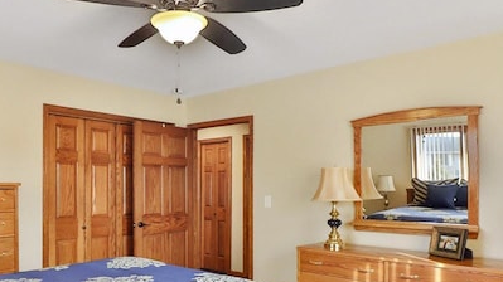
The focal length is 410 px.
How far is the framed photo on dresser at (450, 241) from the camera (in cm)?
285.7
